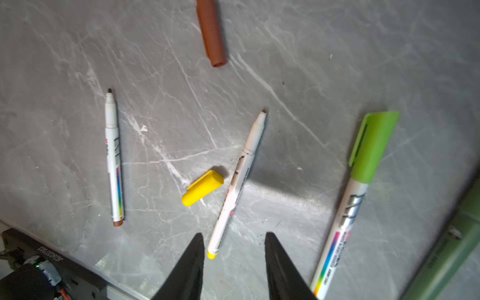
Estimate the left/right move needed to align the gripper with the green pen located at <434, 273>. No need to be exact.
right: 13 cm

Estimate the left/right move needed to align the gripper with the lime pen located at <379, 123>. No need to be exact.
right: 8 cm

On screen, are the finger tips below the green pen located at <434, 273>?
no

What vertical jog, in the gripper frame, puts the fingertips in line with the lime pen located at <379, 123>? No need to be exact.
up: 6 cm

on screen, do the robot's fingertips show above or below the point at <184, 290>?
above

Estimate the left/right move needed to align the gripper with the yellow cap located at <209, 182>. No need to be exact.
left: 2 cm

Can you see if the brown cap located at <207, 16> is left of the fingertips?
yes

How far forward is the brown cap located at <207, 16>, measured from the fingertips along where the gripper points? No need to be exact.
7 cm

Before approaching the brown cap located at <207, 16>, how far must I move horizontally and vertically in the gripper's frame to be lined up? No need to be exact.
left: 2 cm; up: 11 cm

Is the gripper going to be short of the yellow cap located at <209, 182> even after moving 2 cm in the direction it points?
yes

